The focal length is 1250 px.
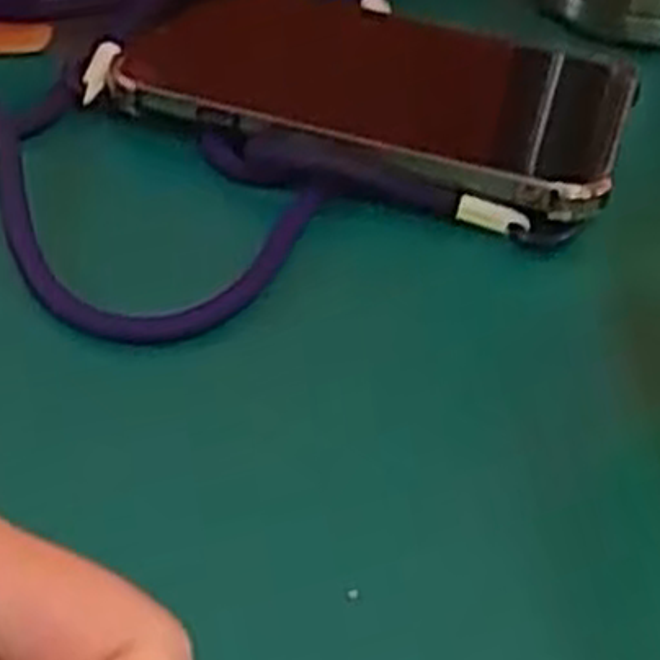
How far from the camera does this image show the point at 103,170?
41.9 centimetres

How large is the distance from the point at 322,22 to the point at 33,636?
320mm

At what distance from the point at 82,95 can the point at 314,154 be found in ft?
0.283

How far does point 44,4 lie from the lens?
43.3 cm

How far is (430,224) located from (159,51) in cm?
11.2

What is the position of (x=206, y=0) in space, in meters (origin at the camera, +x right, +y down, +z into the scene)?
(-0.045, -0.118, 0.459)

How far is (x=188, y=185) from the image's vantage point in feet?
1.363

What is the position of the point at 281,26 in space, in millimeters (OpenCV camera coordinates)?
(-18, -107, 455)

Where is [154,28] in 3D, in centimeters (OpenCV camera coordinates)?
(-6.1, -10.4, 43.7)

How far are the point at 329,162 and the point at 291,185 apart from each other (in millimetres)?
15

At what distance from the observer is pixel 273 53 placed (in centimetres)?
45.0

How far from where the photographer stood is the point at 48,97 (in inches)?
16.73

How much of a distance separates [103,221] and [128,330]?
0.248 feet

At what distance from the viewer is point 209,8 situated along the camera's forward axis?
455 mm

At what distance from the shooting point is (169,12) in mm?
452

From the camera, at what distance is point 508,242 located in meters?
0.401

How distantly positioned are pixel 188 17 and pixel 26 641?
31.2 centimetres

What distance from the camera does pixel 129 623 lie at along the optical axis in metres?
0.178
